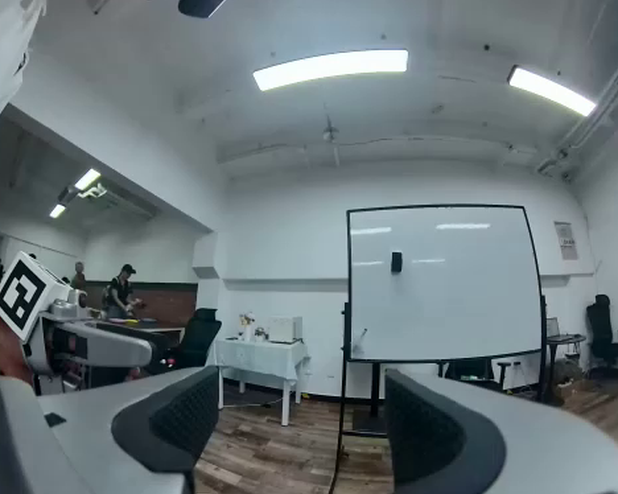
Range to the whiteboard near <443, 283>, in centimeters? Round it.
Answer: Around 99 centimeters.
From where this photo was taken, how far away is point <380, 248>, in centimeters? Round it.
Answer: Around 115 centimeters.
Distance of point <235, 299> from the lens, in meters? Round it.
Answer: I'd say 2.64 meters.
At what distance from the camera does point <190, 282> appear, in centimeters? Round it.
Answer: It's 287 centimeters away.
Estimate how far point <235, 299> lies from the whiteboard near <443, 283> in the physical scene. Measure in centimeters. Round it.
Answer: It's about 248 centimeters.
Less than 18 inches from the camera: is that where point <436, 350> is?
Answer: No
